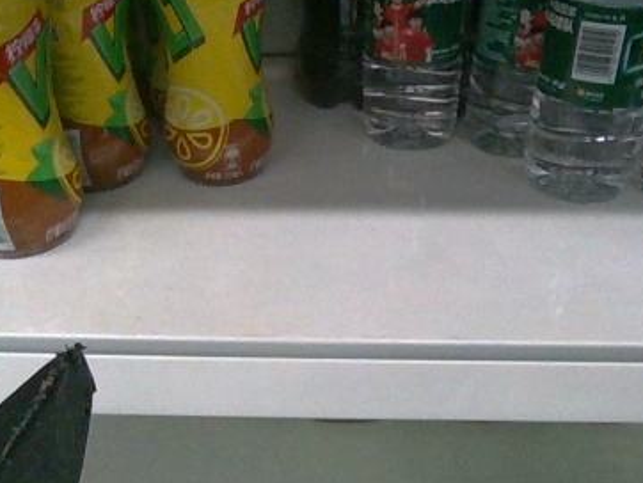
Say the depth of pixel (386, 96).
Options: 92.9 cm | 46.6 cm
46.6 cm
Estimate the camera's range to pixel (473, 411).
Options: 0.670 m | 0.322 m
0.322 m
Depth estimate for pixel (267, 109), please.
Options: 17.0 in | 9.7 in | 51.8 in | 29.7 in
17.0 in
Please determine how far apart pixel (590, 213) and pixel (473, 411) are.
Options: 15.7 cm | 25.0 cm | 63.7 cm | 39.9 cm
15.7 cm
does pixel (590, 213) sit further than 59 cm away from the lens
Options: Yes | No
No
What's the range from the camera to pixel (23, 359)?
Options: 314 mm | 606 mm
314 mm
